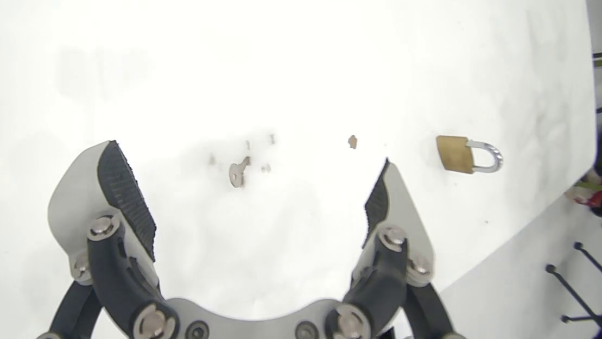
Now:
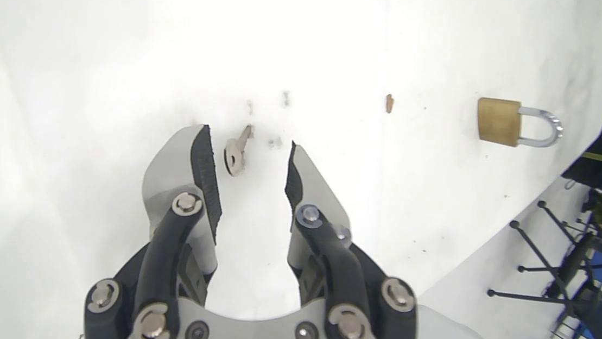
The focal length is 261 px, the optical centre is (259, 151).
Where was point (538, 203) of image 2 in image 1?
[574, 245]
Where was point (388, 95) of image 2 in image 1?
[352, 136]
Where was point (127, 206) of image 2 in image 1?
[167, 208]
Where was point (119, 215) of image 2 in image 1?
[161, 215]
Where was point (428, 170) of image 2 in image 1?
hidden
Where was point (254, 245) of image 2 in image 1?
[253, 245]
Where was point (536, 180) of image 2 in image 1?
[520, 208]
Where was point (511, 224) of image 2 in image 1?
[546, 267]
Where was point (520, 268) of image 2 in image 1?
[564, 319]
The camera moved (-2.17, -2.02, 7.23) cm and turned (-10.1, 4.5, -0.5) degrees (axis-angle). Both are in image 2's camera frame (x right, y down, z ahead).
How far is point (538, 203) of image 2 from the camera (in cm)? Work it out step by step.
Same point in image 1: (574, 245)
Lens distortion: too large to triangulate
Depth: about 193.5 cm
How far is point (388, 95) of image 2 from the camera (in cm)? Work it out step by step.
Same point in image 1: (352, 136)
Lens distortion: small
With the camera's turn undone = (352, 136) rotated by (10.1, -4.5, 0.5) degrees = (332, 91)
Parallax in x = 332 - 388 = -56 px
Pixels from centre = 332 - 259 = 73 px
Depth = (focal length * move right - pixels from centre * move ahead) / parallax = (261 * (-2.17) - 73 * 7.23) / (-56) = (-566.37 - 527.79) / (-56) = -1094.16 / (-56) = 19.5 cm
